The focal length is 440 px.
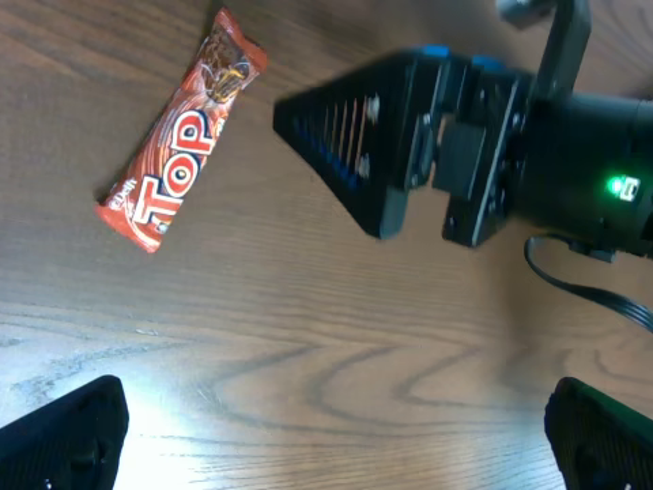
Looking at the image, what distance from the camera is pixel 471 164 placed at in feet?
0.518

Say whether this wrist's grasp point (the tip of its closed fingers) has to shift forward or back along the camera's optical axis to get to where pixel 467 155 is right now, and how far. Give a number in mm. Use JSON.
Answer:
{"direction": "forward", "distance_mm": 63}

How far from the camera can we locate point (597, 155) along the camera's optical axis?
0.505ft

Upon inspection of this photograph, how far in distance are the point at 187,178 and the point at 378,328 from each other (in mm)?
221

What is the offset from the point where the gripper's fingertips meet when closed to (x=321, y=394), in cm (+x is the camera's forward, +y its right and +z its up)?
(30.1, -0.5, -10.0)

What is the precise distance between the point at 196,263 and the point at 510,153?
9.85 inches

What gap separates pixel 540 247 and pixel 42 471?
0.533 m

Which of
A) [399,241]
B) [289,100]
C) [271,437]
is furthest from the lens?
[399,241]

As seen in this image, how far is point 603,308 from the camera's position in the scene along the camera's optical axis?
22.48 inches

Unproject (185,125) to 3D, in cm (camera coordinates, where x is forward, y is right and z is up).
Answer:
(32.0, -10.1, 8.6)

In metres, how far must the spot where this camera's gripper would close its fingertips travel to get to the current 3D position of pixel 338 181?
0.102

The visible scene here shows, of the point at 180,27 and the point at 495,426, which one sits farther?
the point at 495,426

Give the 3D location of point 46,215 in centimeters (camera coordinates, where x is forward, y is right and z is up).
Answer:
(30.0, -18.9, 2.0)

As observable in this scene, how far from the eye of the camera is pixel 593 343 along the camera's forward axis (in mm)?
565

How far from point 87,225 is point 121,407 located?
250 mm

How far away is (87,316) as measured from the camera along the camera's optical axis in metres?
0.313

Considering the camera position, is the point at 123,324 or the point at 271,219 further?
the point at 271,219

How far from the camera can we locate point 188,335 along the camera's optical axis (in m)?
0.344

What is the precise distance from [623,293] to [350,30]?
19.75 inches

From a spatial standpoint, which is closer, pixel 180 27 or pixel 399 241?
pixel 180 27

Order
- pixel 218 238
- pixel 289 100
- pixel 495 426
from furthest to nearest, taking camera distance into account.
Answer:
pixel 495 426, pixel 218 238, pixel 289 100

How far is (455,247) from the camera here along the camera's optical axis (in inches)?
17.95

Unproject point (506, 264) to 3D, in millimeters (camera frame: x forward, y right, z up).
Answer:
(490, 202, -22)

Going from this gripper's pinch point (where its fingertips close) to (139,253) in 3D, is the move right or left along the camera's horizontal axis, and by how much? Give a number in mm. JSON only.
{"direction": "left", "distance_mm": 138}

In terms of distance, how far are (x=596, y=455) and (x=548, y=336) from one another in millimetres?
506

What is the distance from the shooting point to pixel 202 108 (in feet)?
1.060

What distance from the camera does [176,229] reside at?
0.336m
